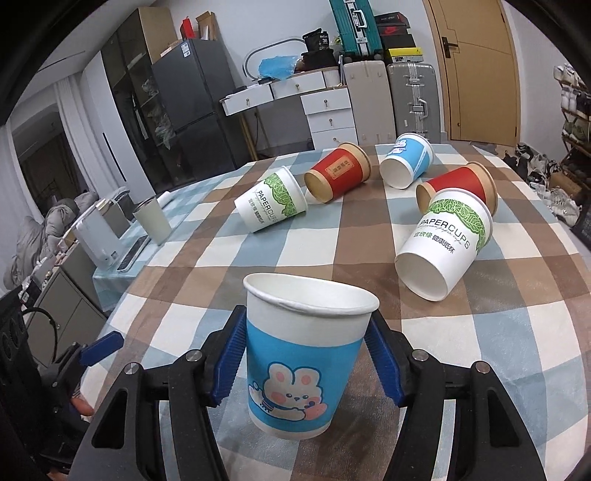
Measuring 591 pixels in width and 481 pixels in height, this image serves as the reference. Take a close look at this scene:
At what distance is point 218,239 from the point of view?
33.3cm

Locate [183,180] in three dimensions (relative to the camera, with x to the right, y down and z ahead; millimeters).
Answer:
(-1354, -829, 2136)

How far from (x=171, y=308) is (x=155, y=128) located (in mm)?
2469

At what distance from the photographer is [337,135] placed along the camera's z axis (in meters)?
1.547

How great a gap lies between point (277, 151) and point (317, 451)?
2345mm

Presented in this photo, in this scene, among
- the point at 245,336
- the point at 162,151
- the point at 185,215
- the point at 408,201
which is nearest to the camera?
the point at 245,336

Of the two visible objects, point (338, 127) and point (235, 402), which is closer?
point (235, 402)

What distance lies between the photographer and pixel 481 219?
0.148 metres

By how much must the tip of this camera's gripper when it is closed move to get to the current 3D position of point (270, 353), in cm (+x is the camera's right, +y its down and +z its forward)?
(-1.6, 0.4, -4.2)

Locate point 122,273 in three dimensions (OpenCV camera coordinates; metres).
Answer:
(-0.574, 0.053, 0.538)

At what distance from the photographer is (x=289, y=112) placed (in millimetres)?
1799

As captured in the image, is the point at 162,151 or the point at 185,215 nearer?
the point at 185,215

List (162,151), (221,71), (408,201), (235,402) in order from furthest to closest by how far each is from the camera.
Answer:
1. (162,151)
2. (221,71)
3. (408,201)
4. (235,402)

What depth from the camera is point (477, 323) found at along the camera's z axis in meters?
0.143

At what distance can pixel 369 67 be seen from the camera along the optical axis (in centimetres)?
110.1

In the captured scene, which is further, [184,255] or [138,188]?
[138,188]

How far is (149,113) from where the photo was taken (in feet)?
5.178

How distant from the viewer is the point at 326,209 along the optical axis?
320 millimetres

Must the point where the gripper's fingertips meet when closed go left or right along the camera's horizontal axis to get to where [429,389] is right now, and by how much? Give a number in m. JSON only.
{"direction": "right", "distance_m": 0.039}

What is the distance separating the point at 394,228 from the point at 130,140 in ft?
9.641

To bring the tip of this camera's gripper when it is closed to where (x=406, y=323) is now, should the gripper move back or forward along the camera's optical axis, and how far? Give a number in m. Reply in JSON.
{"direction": "forward", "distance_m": 0.037}

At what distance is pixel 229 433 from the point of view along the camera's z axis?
5.03 inches

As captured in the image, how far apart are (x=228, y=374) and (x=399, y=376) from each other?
0.212 feet

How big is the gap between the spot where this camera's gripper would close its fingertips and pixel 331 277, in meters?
0.099

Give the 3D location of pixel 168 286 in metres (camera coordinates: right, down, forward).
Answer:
(-0.197, 0.043, 0.280)

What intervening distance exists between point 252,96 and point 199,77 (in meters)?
0.536

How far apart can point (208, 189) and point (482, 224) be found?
90.0 centimetres
